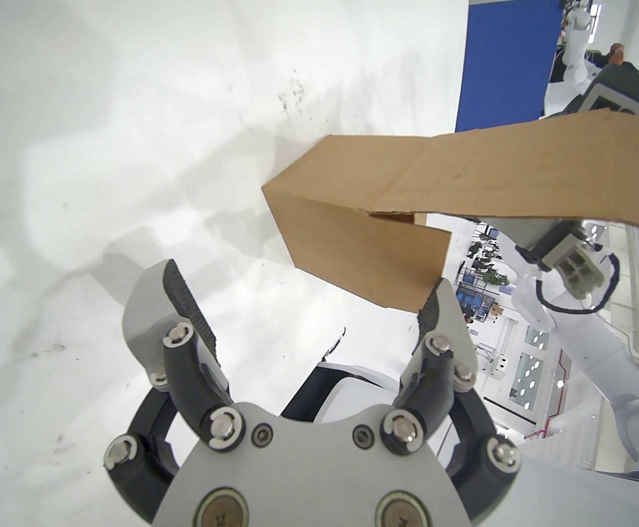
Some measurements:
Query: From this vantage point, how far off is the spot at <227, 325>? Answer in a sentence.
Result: I'd estimate 17.3 cm.
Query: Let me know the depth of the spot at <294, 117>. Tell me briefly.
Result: About 15.9 cm.
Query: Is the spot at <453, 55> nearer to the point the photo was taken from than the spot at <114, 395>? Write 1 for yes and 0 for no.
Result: 0
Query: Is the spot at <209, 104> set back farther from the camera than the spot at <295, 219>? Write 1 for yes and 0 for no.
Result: 0
